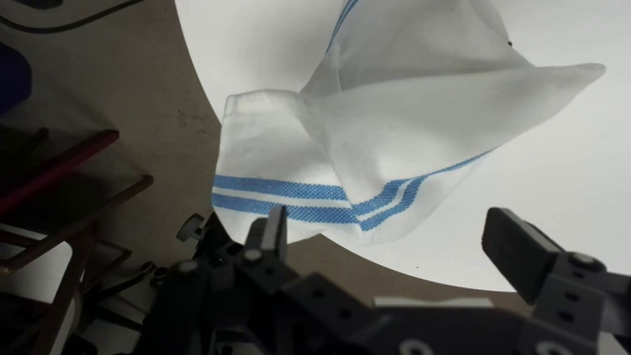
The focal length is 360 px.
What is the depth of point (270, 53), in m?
0.45
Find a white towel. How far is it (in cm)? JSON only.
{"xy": [356, 149], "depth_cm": 19.8}
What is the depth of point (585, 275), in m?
0.11
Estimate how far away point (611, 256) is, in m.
0.53
